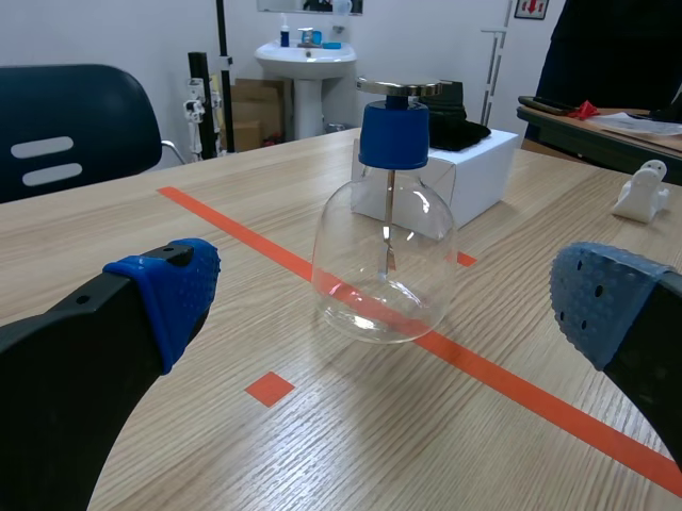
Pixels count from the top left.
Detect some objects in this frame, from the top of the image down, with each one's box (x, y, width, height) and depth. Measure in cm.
- blue bottle: [280, 13, 10, 34], 242.9 cm
- white pedestal sink: [255, 42, 102, 97], 226.0 cm
- dark blue chair: [0, 65, 162, 138], 81.9 cm
- cardboard box: [231, 84, 52, 54], 236.6 cm
- white paper: [587, 113, 95, 23], 88.1 cm
- cardboard box: [221, 120, 42, 32], 227.2 cm
- white box: [352, 130, 168, 107], 39.8 cm
- white ghost figurine: [612, 160, 57, 64], 44.9 cm

